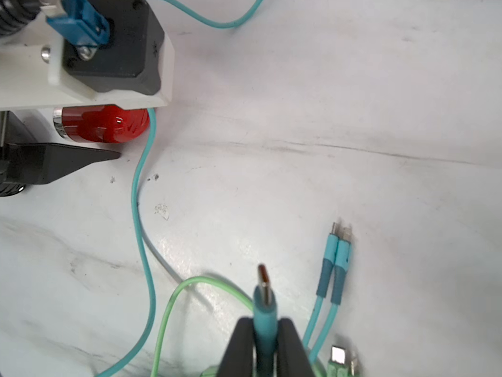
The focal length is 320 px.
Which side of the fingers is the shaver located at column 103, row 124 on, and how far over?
11 cm left
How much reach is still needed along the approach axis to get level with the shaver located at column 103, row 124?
14 cm
